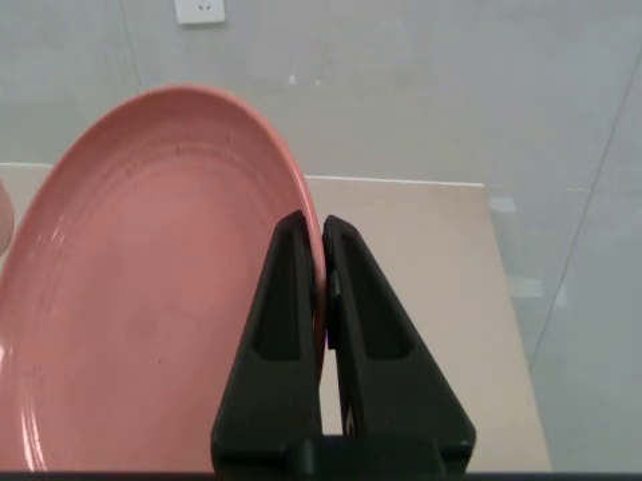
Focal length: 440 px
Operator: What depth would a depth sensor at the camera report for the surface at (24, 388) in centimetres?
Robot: 15.9
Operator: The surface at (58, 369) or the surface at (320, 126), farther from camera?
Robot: surface at (320, 126)
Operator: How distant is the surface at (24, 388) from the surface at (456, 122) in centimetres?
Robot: 63.1
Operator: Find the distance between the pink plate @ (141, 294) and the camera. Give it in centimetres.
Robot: 15.7
